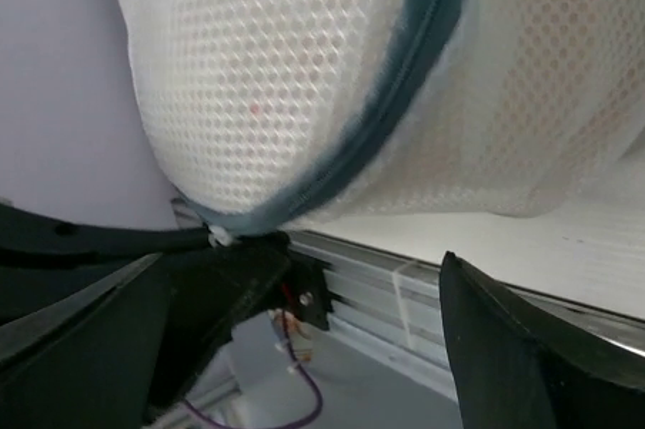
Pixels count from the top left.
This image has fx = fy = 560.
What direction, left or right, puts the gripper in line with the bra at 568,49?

right

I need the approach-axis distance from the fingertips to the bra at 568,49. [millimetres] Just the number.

38

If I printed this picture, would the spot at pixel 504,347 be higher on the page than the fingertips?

no

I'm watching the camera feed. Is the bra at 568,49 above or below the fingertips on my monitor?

above

